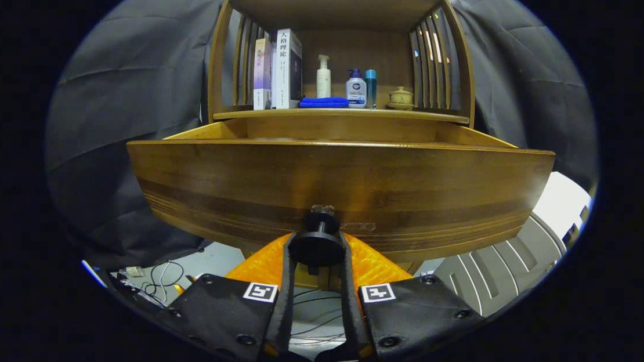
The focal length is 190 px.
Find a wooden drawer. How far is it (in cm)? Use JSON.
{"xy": [341, 182], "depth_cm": 13.2}
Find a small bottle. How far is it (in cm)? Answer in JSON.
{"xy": [355, 89], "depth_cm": 51.2}
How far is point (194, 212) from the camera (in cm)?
16.7
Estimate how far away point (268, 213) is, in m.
0.148
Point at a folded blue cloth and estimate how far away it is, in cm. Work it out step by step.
Location: (324, 101)
Endpoints: (299, 102), (349, 102)
Apparent span = 349 − 299 = 50 px
True span ≈ 13.6 cm
Distance = focal length × true span ÷ apparent span = 190 × 13.6 ÷ 50 = 51.7 cm
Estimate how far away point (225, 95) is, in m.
0.807
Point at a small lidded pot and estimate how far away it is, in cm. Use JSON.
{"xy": [400, 98], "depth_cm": 50.9}
